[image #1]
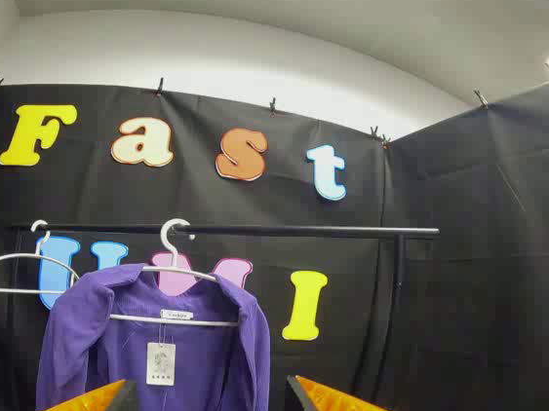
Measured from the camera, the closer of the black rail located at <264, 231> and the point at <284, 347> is the black rail located at <264, 231>.
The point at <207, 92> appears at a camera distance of 1.307 m.
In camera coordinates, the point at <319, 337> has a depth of 1.144 m.
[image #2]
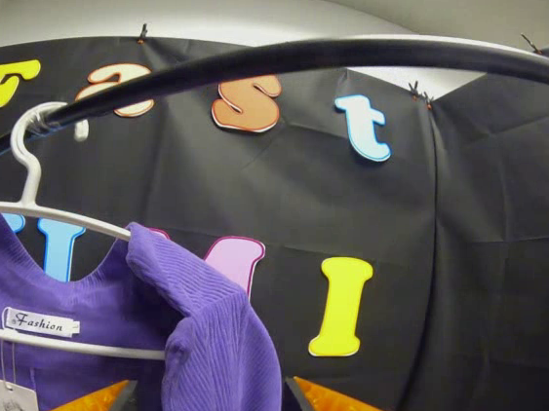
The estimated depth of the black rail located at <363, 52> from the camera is 0.124 m.
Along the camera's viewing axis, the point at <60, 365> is 0.150 m out.
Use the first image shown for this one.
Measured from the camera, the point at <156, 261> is 0.957 m away.
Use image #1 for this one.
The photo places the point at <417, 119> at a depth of 2.247 m.
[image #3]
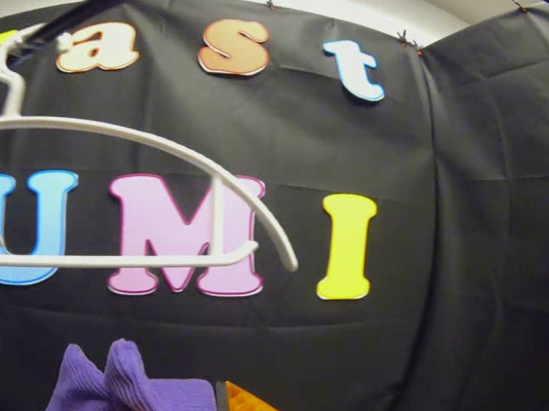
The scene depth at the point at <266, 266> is 0.711 m.
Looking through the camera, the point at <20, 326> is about 0.495 m away.
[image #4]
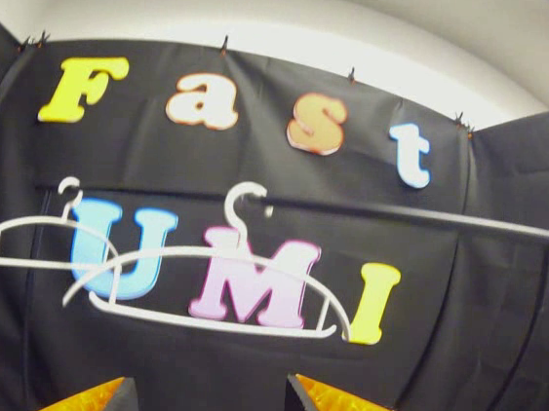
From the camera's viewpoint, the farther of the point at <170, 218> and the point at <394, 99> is the point at <394, 99>.
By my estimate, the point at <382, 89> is 1.180 m from the camera.
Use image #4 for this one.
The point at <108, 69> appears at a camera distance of 0.893 m.
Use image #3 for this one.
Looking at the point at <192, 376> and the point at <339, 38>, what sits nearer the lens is the point at <192, 376>.
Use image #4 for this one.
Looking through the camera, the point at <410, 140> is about 1.134 m away.
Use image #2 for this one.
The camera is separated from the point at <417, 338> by 0.867 m.
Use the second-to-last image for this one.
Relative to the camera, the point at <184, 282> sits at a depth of 0.642 m.
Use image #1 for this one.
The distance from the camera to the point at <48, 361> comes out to 0.314 m.
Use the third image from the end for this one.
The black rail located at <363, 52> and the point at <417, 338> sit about 1.026 m from each other.
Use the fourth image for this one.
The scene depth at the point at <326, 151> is 1.027 m.
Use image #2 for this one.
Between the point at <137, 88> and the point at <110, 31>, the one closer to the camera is the point at <137, 88>.
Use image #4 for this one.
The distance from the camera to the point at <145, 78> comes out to 0.926 m.
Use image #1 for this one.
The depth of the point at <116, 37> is 1.583 m.
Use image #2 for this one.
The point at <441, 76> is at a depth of 1.680 m.
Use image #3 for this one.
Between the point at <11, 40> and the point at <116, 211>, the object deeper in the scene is the point at <116, 211>.
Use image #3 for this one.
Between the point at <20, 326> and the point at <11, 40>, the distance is 0.716 m.
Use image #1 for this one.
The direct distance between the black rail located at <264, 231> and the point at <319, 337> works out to 0.882 m.
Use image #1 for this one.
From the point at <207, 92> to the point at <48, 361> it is 1.304 m.
